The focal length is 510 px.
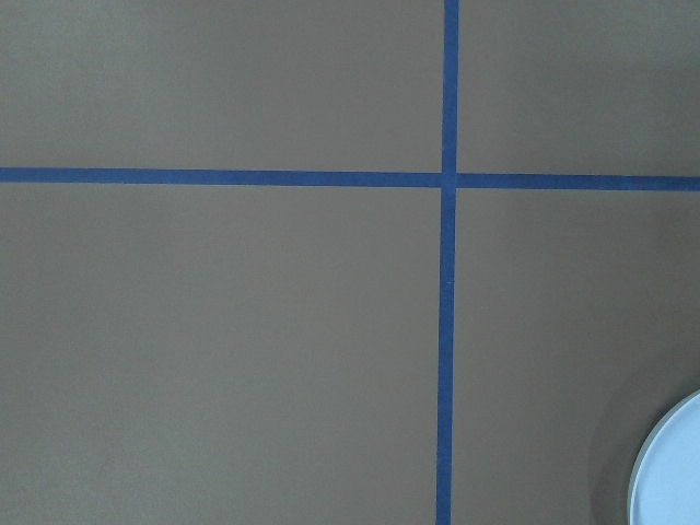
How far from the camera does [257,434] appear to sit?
1.141 ft

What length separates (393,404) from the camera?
346mm

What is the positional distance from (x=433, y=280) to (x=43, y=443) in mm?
293

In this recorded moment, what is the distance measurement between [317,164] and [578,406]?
0.241 m

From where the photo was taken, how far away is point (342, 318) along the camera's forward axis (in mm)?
346

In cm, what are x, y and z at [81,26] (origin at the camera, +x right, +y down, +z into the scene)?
(-18.5, -16.4, 34.8)

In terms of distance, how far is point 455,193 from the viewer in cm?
34.4

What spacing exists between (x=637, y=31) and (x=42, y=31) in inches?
16.01

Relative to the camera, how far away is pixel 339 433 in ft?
1.137

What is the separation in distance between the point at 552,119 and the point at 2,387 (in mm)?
421

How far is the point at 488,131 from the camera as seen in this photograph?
1.126ft

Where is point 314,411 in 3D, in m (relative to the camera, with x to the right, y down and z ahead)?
(-0.024, 0.101, 0.347)

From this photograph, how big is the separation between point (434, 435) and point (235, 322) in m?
0.156

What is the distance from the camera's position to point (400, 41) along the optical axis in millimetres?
344

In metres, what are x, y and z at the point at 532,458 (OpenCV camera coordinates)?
(0.123, 0.132, 0.344)

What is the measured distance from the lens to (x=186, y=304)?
34.8cm

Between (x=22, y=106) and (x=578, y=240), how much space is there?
39.2 cm

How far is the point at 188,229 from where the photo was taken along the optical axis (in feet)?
1.141
